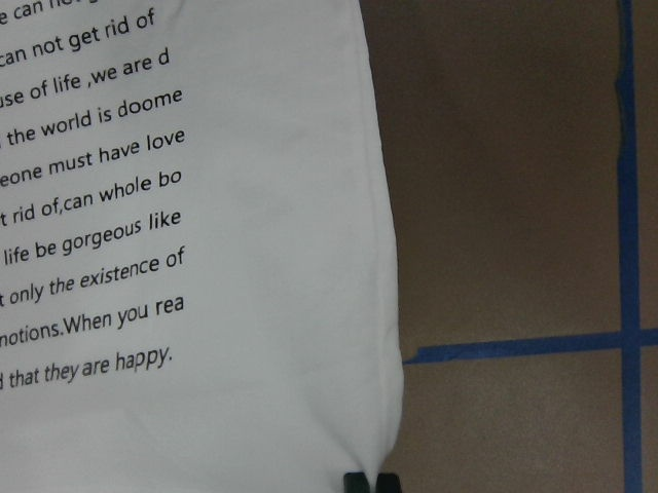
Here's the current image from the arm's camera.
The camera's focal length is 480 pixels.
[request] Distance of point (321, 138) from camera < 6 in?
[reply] no
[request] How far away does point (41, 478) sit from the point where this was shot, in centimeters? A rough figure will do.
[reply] roughly 23 cm
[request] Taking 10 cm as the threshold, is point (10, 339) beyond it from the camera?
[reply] yes
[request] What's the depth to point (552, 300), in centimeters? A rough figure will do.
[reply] roughly 27 cm
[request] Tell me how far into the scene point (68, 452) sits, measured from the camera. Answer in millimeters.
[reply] roughly 227 mm
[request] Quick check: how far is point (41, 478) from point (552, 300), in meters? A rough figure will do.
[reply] roughly 0.28 m
